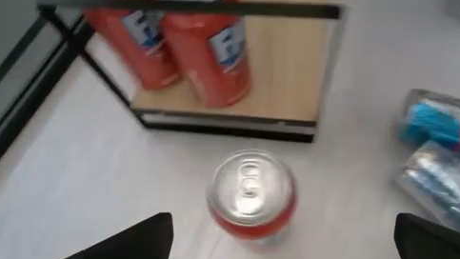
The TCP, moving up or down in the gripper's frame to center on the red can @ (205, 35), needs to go 0.07 m up.
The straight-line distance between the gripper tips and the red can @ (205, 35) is 0.16 m.
